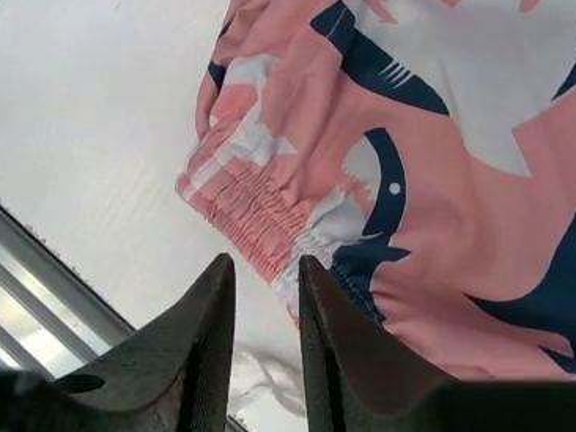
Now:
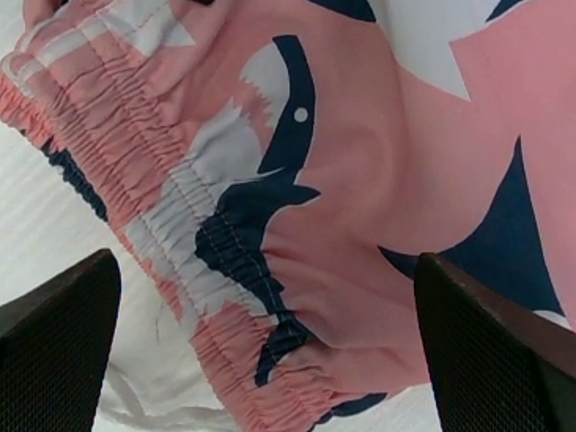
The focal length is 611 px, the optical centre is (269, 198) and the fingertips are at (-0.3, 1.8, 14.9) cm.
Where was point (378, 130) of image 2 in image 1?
[457, 199]
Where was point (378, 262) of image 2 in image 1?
[465, 303]
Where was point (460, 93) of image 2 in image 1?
[522, 172]
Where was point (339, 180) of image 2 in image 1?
[425, 241]
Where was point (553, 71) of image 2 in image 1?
out of view
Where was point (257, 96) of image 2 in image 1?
[356, 181]
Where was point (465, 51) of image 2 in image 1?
[527, 133]
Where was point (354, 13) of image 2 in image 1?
[431, 107]
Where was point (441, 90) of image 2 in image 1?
[504, 171]
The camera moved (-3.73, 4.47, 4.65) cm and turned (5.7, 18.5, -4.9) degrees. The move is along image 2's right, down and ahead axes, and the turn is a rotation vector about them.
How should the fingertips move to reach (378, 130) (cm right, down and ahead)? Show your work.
In image 1: (457, 199)
Lens distortion: small
Corrected for the turn = (457, 199) rotated by (-5.7, -18.5, 4.9) degrees = (251, 266)
Disparity in y = 266 - 130 = 136 px
Pixels from centre = 266 - 198 = 68 px
Depth = (focal length · move down - pixels from centre · move ahead) / disparity = (611 · 4.47 - 68 · 4.65) / 136 = (2731.17 - 316.2) / 136 = 2414.97 / 136 = 17.8 cm
Right of the camera = (x - centre x) · depth / focal length = (378 - 269) · 17.8 / 611 = 3.2 cm
Down from the camera = (y - centre y) · depth / focal length = (130 - 198) · 17.8 / 611 = -2.0 cm
From the fingertips = (right, down, depth) - fingertips = (3.2, -2.0, 17.8) - (-0.3, 1.8, 14.9) = (3.5, -3.8, 2.9) cm
If I closed now, would that point be between the fingertips? no
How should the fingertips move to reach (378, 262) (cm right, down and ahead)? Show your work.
In image 1: (465, 303)
Lens distortion: small
Corrected for the turn = (465, 303) rotated by (-5.7, -18.5, 4.9) degrees = (252, 369)
Disparity in x = 252 - 378 = -126 px
Pixels from centre = 252 - 269 = -17 px
Depth = (focal length · move right - pixels from centre · move ahead) / disparity = (611 · (-3.73) - (-17) · 4.65) / (-126) = (-2279.03 - (-79.05)) / (-126) = -2199.98 / (-126) = 17.5 cm
Right of the camera = (x - centre x) · depth / focal length = (378 - 269) · 17.5 / 611 = 3.1 cm
Down from the camera = (y - centre y) · depth / focal length = (262 - 198) · 17.5 / 611 = 1.8 cm
From the fingertips = (right, down, depth) - fingertips = (3.1, 1.8, 17.5) - (-0.3, 1.8, 14.9) = (3.4, 0.0, 2.6) cm
If I closed now, would that point be between the fingertips? no
